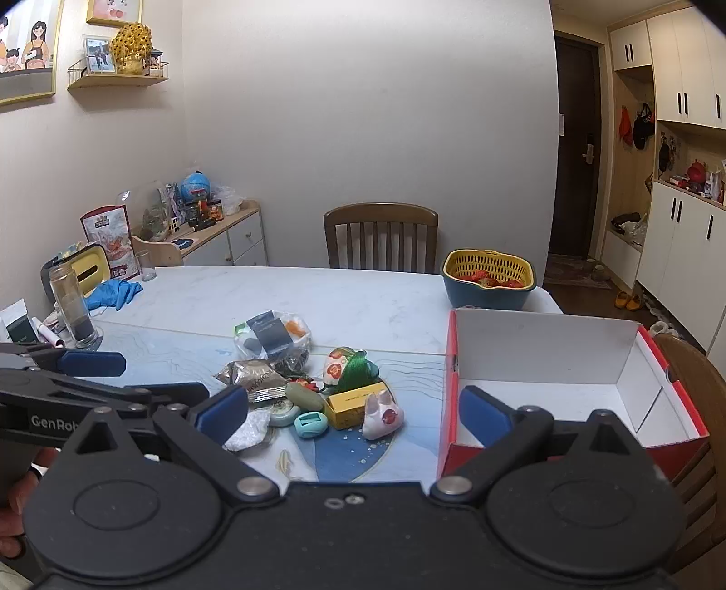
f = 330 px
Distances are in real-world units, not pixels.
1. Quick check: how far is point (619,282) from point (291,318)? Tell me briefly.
Point (619,282) and point (291,318) are 292.0 centimetres apart.
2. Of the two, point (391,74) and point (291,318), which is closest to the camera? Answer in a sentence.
In the depth comparison of point (391,74) and point (291,318), the closer one is point (291,318).
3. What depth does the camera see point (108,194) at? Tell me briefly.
By my estimate, point (108,194) is 93.4 centimetres from the camera.
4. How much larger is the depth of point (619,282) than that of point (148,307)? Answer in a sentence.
Along the optical axis, point (619,282) lies beyond point (148,307) by 153.1 centimetres.
